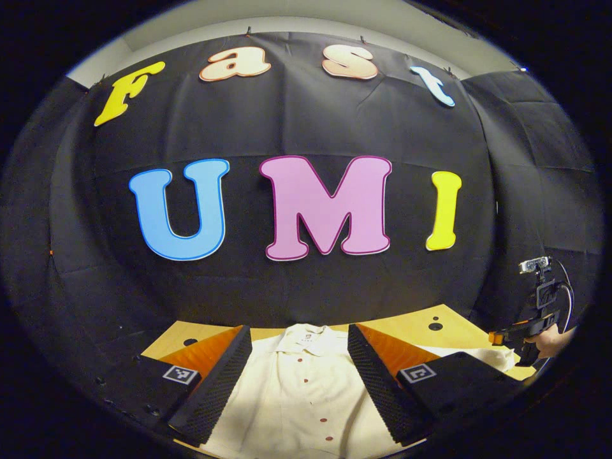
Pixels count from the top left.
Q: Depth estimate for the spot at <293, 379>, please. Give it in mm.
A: 347 millimeters
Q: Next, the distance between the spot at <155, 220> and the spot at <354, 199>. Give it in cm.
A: 58.7 centimeters
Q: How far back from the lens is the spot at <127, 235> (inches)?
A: 19.9 inches
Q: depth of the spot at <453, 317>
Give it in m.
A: 0.547 meters
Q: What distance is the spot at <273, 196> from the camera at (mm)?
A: 512 millimeters
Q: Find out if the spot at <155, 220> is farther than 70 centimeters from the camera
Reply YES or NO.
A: NO
